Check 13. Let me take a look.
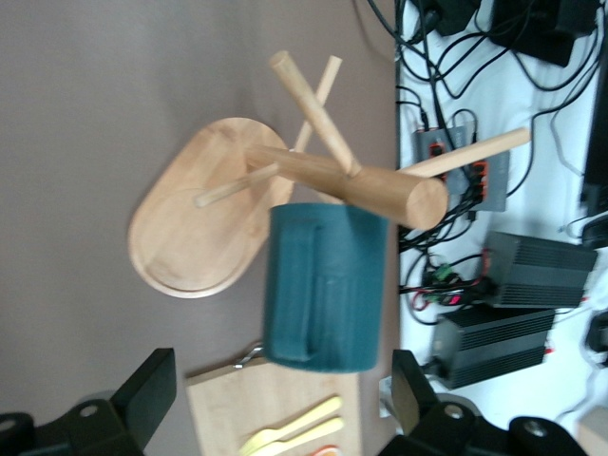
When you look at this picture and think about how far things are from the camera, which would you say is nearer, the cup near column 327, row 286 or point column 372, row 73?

the cup near column 327, row 286

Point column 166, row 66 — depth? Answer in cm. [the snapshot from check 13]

36.3 centimetres

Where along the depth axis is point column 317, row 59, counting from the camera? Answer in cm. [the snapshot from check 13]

42.4 centimetres

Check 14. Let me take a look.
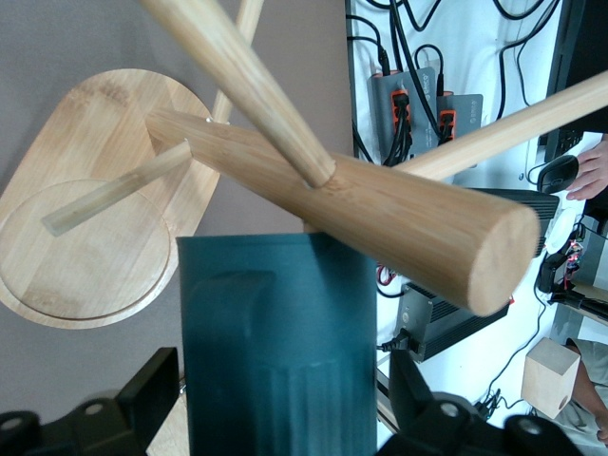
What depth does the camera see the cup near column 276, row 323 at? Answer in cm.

11.0 centimetres

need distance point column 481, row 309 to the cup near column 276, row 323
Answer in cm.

5.8 centimetres

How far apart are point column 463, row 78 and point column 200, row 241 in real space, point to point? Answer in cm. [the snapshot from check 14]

49.1 centimetres

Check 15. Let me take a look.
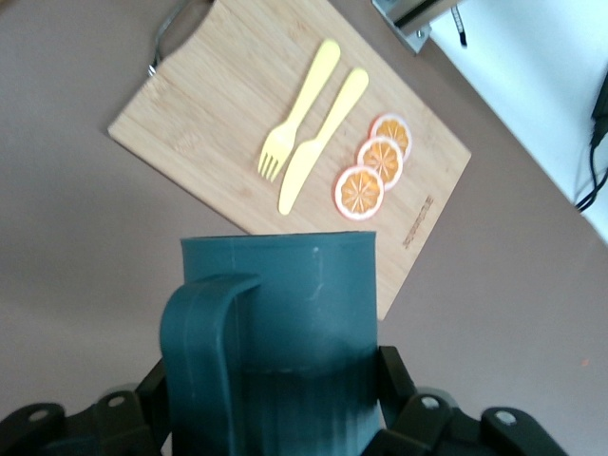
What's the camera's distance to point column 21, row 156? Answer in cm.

28.3 centimetres

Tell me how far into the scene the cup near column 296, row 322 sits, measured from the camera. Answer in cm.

11.2 centimetres

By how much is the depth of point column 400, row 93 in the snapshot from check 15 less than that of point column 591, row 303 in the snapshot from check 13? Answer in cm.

38.8 centimetres

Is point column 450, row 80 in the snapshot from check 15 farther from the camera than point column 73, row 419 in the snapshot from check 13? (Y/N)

Y

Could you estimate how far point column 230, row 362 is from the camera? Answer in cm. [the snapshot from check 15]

10.7 centimetres

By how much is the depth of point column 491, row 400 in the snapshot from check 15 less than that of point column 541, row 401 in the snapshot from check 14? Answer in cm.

51.9 centimetres

